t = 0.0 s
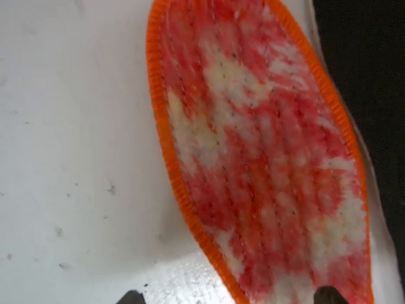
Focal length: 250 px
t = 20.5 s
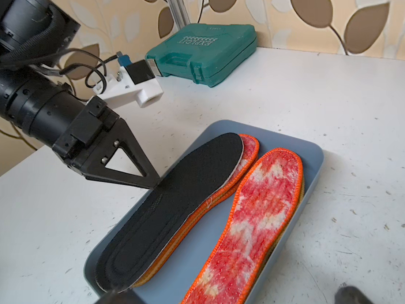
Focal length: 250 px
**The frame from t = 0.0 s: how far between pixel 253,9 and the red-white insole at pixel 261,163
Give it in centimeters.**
Roughly 5.6 cm.

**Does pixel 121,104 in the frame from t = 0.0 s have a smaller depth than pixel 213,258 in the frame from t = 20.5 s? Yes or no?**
Yes.

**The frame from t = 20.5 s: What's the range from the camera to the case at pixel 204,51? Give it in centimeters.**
Roughly 57.7 cm.

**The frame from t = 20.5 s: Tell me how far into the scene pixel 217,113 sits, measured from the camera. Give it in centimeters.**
Roughly 48.8 cm.

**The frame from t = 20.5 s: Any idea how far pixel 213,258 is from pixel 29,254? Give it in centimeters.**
Roughly 30.9 cm.

